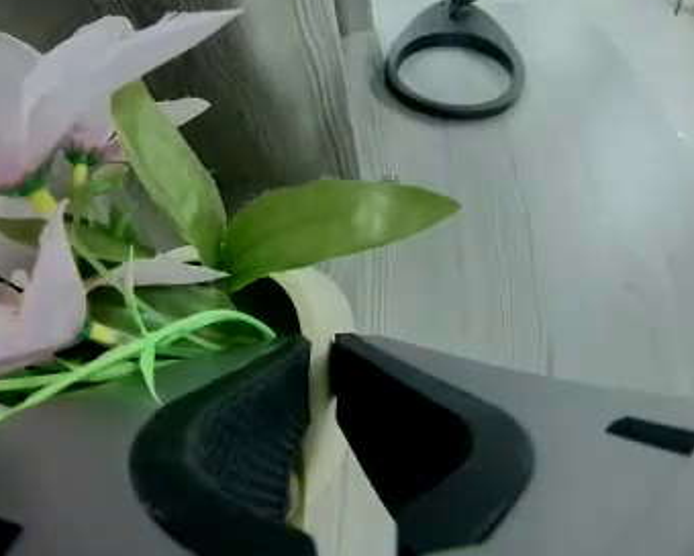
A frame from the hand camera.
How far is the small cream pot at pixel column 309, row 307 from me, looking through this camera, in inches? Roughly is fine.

5in

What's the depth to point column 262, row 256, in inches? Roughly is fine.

4in

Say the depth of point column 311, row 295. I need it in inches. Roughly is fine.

5in

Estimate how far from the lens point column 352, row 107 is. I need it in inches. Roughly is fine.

11in

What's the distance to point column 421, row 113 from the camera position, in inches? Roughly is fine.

10in

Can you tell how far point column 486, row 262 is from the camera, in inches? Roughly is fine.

8in

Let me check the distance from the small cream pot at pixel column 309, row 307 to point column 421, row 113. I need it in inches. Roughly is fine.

9in

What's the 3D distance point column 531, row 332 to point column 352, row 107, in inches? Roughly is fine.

10in

